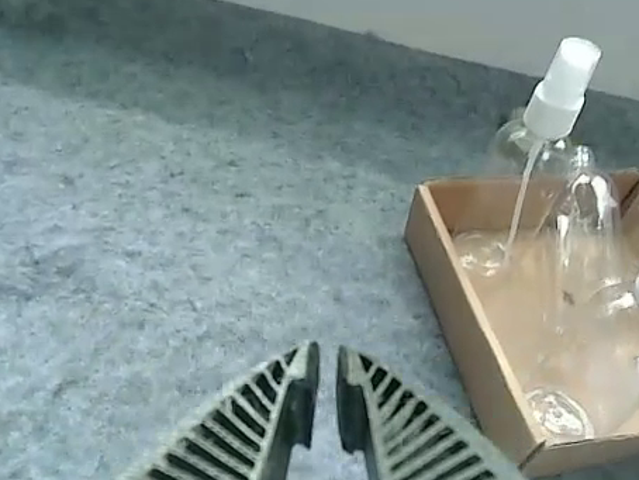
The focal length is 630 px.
distance from the box near (x=466, y=345) to the spot at pixel (x=169, y=71) is roughly 287 millimeters
The front-to-back separation from the spot at pixel (x=152, y=348) back to the spot at pixel (x=272, y=231) is 60 millimeters.
The distance between the lens and the box near (x=466, y=345) is 301 millimeters.
Along the camera's viewing axis, the spot at pixel (x=345, y=249) is 361 millimeters out.
Relative to the camera, the spot at pixel (x=169, y=71) is deeper than the spot at pixel (x=223, y=276) by 116 millimeters.
The spot at pixel (x=513, y=404) appears at a camera distance of 262 millimeters.
In camera coordinates, the spot at pixel (x=169, y=224) has a depth of 357 millimeters.
